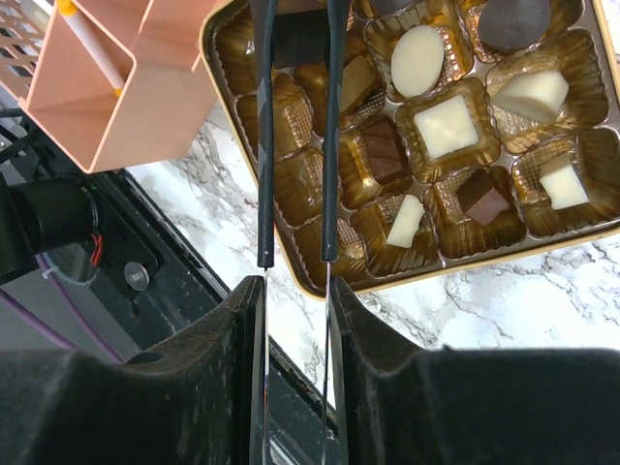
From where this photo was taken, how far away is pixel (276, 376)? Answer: ~34.8cm
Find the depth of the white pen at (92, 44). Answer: ~23.0cm
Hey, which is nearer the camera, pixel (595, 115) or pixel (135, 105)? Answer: Pixel (595, 115)
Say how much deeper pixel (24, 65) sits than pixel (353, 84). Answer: ~5.2cm
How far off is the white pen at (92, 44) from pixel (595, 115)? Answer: ~27.6cm
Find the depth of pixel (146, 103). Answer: ~22.9cm
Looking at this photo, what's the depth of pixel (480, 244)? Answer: ~20.1cm
